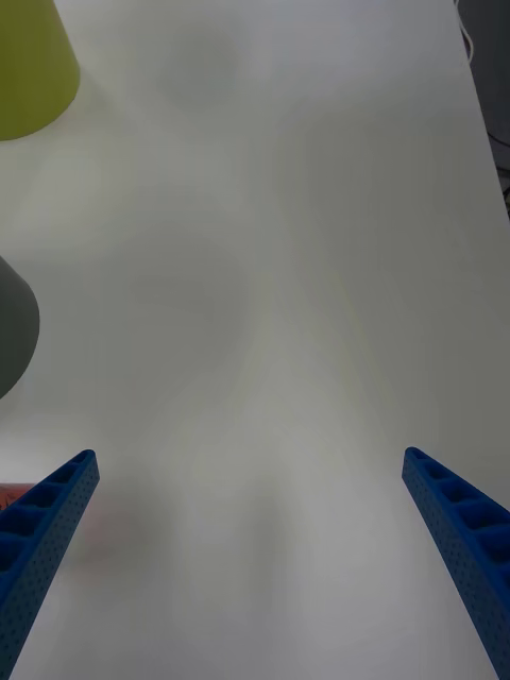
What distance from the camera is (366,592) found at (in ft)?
0.968

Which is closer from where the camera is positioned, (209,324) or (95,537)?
(95,537)

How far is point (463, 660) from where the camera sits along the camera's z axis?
28.0 centimetres

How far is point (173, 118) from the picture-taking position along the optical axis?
17.86 inches

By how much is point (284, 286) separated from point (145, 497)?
21.2 cm

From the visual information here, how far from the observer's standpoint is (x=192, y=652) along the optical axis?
28.7 cm

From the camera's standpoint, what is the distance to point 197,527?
314mm

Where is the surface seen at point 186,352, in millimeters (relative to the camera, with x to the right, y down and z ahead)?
(-58, 9, 362)

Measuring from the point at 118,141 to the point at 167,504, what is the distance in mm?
372

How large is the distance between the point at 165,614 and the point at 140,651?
0.091 feet

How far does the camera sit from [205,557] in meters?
0.307

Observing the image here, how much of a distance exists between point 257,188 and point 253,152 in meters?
0.047

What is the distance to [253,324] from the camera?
1.206ft

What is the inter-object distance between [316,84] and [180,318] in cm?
30.9

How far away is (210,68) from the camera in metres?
0.476

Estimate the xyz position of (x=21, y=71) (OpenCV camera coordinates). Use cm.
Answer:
(-22.7, -26.5, 40.5)

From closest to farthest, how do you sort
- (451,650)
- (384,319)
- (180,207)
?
(451,650) → (384,319) → (180,207)

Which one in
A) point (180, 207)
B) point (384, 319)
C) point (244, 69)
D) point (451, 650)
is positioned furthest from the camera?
point (244, 69)

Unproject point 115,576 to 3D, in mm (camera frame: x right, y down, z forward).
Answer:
(-102, 173, 305)

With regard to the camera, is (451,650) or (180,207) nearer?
(451,650)

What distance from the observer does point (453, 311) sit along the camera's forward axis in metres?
0.364

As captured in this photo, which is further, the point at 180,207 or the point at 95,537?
the point at 180,207

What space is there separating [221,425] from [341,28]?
1.572 feet
